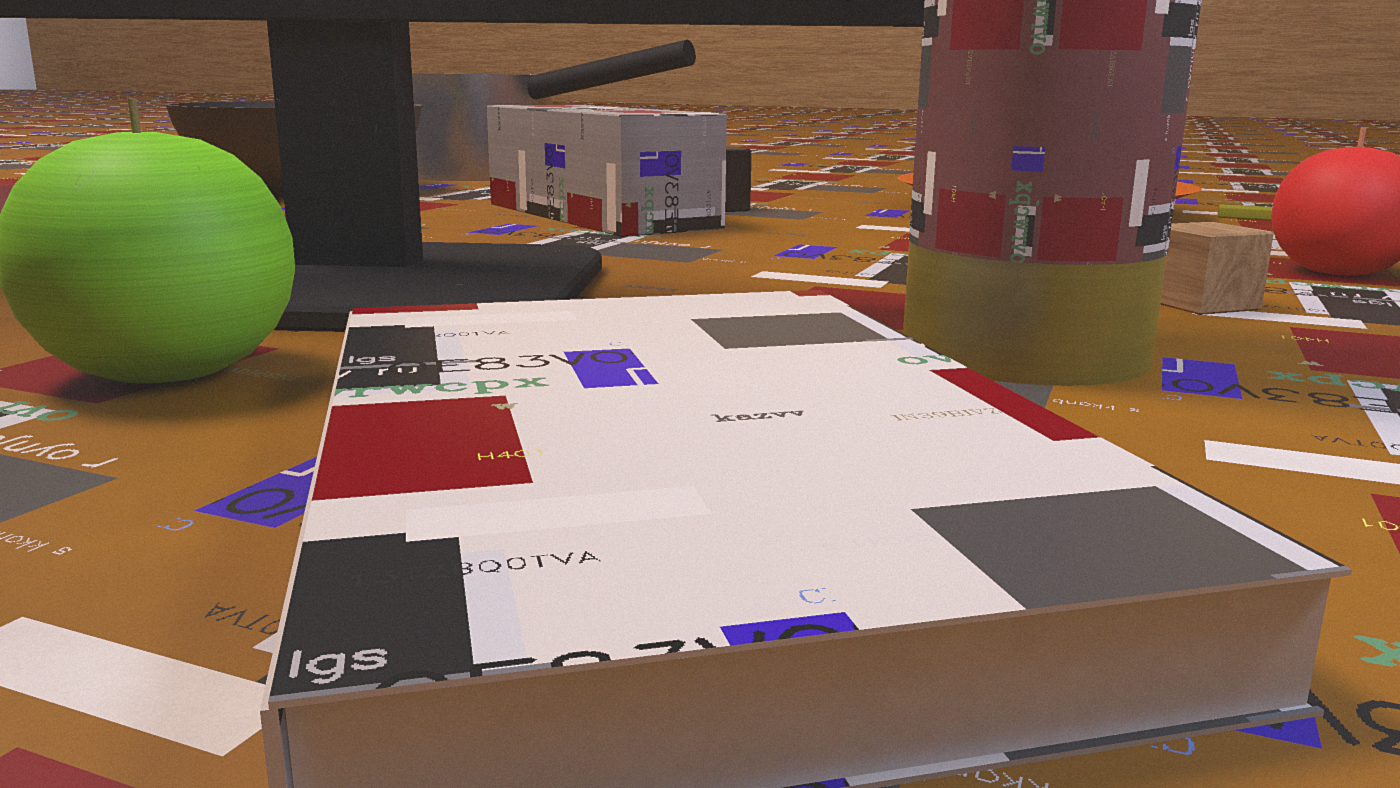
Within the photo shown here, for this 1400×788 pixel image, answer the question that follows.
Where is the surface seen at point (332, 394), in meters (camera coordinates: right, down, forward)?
(-0.085, 0.000, 0.251)

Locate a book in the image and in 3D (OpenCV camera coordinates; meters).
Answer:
(746,562), at (0.007, 0.026, 0.165)

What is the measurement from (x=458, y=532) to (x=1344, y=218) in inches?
20.33

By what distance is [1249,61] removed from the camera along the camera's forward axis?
307.3cm

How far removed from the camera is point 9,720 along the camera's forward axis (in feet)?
0.546

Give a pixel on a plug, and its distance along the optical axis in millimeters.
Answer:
(1244,212), 791 millimeters

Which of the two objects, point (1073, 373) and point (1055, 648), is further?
point (1073, 373)

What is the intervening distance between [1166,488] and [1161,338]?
0.815 feet

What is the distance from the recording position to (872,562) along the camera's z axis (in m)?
0.165

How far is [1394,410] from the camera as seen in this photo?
0.333 m

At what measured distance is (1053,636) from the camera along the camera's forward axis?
0.513ft

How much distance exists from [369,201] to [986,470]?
0.367 meters

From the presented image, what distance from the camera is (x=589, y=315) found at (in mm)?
332

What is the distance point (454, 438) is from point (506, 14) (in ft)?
0.962

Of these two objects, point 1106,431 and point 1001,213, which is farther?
point 1001,213

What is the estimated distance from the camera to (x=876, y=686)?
0.494ft

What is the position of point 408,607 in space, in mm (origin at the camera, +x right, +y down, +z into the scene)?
(-40, 29, 149)

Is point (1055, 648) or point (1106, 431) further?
point (1106, 431)

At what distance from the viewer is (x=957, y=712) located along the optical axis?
156 mm
